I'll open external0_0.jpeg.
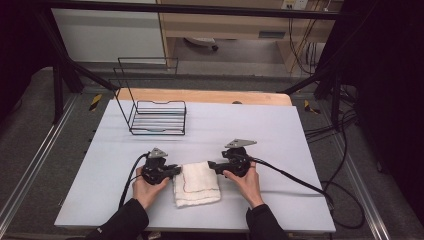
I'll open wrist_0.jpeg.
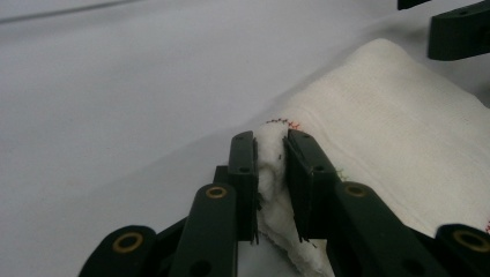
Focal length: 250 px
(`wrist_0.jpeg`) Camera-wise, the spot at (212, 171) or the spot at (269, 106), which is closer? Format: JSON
{"result": "spot at (212, 171)"}
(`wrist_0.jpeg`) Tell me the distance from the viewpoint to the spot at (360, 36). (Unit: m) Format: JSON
{"result_m": 0.184}
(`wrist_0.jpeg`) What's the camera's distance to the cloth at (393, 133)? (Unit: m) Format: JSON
{"result_m": 0.116}
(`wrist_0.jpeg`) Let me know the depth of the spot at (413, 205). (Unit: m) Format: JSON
{"result_m": 0.100}
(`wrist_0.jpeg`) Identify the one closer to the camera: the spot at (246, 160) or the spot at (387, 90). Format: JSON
{"result": "spot at (246, 160)"}
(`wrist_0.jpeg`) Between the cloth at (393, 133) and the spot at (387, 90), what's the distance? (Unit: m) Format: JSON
{"result_m": 0.031}
